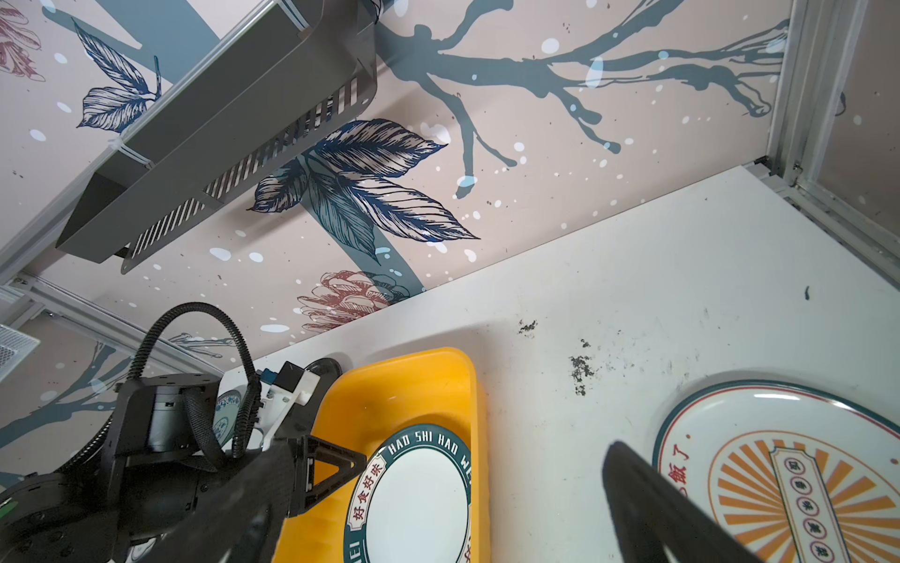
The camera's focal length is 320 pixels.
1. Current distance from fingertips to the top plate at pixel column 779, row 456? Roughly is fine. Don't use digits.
Thirty-three centimetres.
